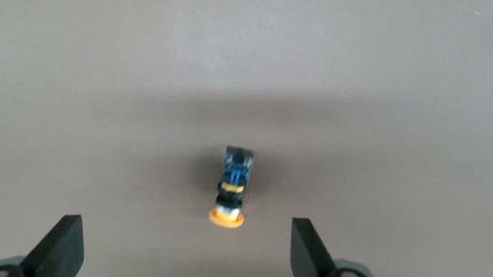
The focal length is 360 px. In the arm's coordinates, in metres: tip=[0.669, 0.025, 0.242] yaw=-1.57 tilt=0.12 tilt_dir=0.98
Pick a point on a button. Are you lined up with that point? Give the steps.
Button: at (231, 192)
Going straight down, the gripper lands at: (223, 138)
Gap right in the picture: about 0.011 m
Gap up in the picture: about -0.052 m
Picture right, in the arm's axes = (cos(yaw), sin(yaw)) = (cos(-1.57), sin(-1.57)) = (0.001, -1.000)
Picture up, in the arm's axes = (-sin(yaw), cos(yaw)) = (1.000, 0.001)
Move = gap right * picture right + gap up * picture up = 0.011 * (0.001, -1.000) + (-0.052) * (1.000, 0.001) = (-0.052, -0.011) m
New position = tip + move = (0.669, 0.025) + (-0.052, -0.011) = (0.617, 0.014) m
Distance to move = sqrt((-0.052)^2 + (-0.011)^2) = 0.053 m
Lined up (within 0.02 m)? 0.053 >= 0.02, so no
